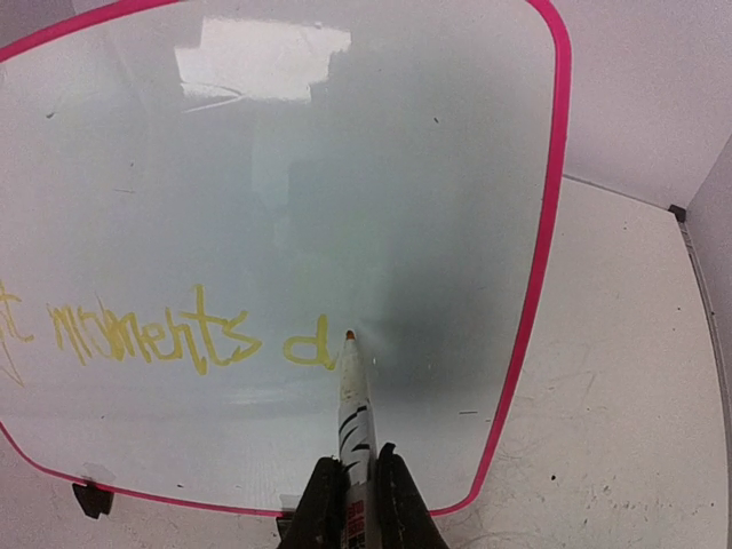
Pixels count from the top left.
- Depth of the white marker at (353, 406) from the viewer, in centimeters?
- I'd estimate 11.0 cm.
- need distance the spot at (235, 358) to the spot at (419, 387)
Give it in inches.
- My estimate is 3.4 in.
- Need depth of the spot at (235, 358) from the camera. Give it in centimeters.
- Estimated at 17.2 cm.
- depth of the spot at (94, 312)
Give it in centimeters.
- Estimated at 16.0 cm.
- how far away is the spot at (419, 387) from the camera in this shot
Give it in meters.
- The depth is 0.182 m.
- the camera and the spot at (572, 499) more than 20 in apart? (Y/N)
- N.
